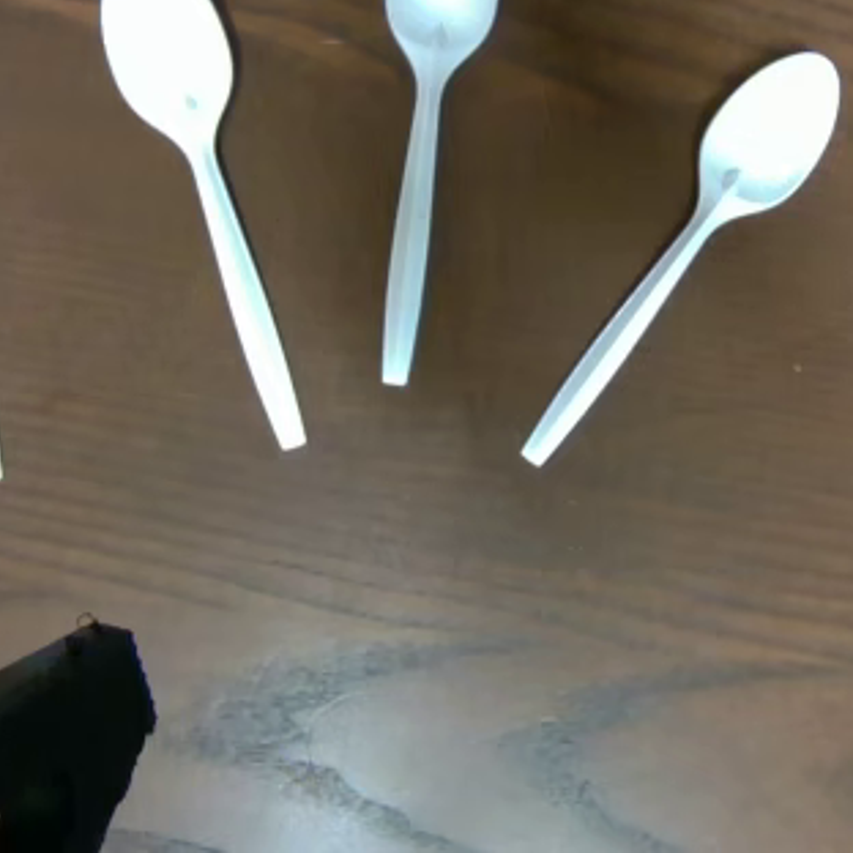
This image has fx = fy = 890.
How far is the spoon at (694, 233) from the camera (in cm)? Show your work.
True span ≈ 17.1 cm
Endpoints: (526, 458), (826, 58)
Span in the image = √((826 − 526)² + (458 − 58)²) = 500 px
Depth = focal length × true span ÷ span in the image = 890 × 17.1 ÷ 500 = 30.4 cm
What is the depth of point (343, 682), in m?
0.280
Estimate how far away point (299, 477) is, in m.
0.285
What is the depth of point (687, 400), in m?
0.301
